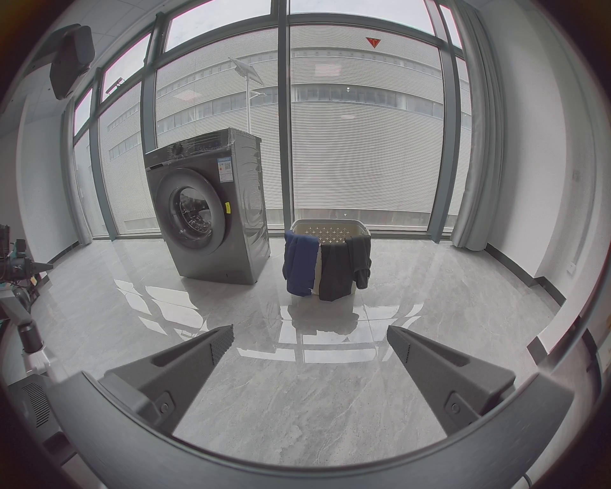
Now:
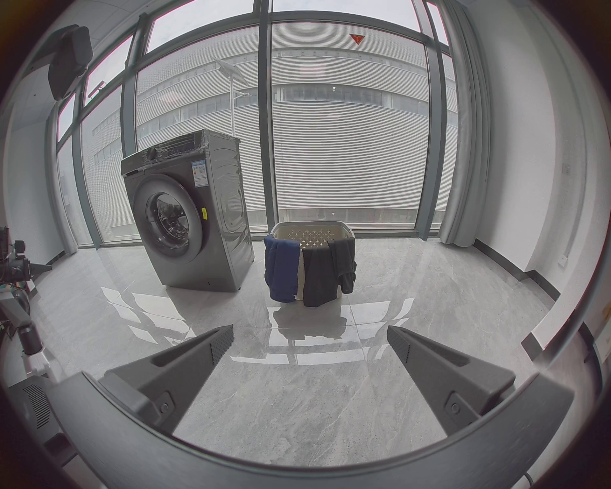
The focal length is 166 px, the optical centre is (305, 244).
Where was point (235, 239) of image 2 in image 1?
[253, 235]
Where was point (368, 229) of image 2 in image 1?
[381, 230]
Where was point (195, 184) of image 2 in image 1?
[220, 179]
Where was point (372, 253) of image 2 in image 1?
[385, 253]
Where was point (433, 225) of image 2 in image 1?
[446, 229]
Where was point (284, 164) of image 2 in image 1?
[299, 163]
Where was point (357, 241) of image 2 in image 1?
[372, 240]
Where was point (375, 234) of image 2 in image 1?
[388, 235]
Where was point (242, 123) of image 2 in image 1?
[256, 122]
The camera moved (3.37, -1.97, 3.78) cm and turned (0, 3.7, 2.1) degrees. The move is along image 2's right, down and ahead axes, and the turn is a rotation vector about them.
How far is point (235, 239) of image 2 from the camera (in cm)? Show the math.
Match in image 1: (253, 235)
Lens distortion: small
Corrected for the turn = (253, 235) rotated by (0, -3.7, -2.1) degrees = (241, 237)
Shift in x = 241 - 235 = 6 px, too small to triangulate
Estimated depth ≈ 86.9 cm
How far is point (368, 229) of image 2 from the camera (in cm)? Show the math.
Match in image 1: (381, 230)
Lens distortion: small
Corrected for the turn = (381, 230) rotated by (0, -3.7, -2.1) degrees = (368, 228)
Shift in y = 228 - 229 = -1 px, too small to triangulate
Estimated depth ≈ 156.7 cm
